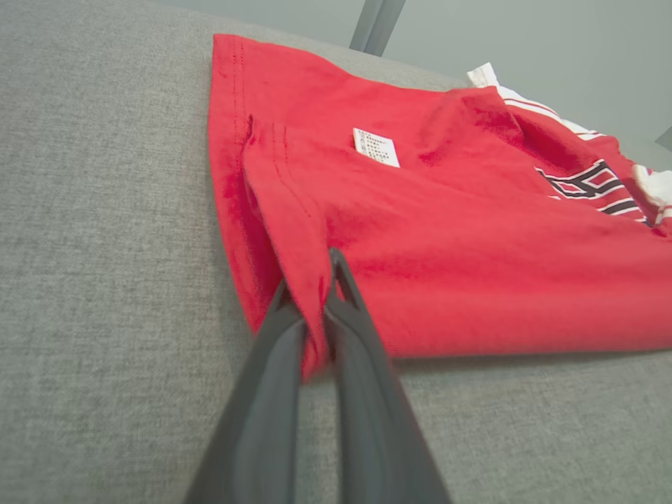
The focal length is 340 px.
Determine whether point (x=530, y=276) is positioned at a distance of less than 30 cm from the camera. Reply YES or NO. YES
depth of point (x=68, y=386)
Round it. 9 cm
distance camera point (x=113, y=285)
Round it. 11 cm
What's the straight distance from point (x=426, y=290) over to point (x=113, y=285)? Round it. 12 cm
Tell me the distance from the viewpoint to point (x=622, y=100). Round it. 87 cm
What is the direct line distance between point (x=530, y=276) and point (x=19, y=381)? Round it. 20 cm
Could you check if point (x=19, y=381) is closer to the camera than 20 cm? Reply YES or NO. YES
